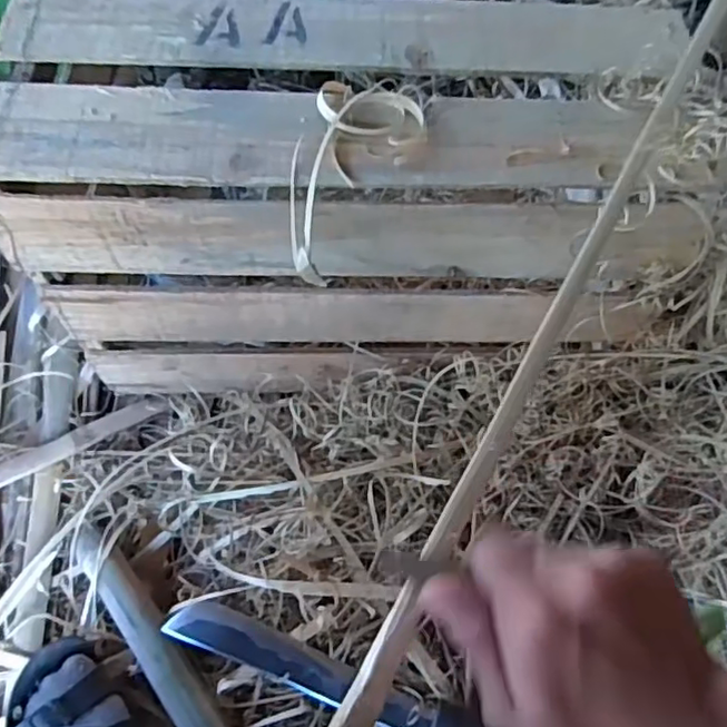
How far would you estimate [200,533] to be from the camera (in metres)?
0.738

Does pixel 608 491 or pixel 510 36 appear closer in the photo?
pixel 510 36

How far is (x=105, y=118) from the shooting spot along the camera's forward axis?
0.529m

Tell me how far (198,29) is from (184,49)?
0.084 ft

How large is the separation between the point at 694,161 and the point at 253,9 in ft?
1.269

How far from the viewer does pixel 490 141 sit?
52.3 centimetres

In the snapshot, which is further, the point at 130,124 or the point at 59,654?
the point at 59,654

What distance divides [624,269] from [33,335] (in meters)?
0.697

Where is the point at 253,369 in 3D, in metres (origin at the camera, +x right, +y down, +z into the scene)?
(-0.122, 0.007, 0.756)

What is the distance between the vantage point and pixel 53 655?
2.133ft

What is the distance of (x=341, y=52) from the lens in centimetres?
57.0

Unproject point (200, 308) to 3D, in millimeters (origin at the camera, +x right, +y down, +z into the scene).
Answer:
(-156, -52, 652)

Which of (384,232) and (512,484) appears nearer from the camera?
(384,232)

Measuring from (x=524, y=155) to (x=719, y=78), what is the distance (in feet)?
2.359

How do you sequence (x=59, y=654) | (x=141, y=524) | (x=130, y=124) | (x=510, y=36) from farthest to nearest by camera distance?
1. (x=141, y=524)
2. (x=59, y=654)
3. (x=510, y=36)
4. (x=130, y=124)

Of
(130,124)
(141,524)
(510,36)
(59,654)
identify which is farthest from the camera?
(141,524)

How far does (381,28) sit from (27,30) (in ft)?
0.954

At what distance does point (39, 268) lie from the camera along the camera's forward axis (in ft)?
1.935

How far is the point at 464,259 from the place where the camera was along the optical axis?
57.4cm

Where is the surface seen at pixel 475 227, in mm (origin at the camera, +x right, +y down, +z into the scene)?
(91, -108, 537)

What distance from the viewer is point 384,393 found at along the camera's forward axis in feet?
2.348

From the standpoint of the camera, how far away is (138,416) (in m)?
0.811

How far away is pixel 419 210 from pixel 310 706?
47.4 centimetres
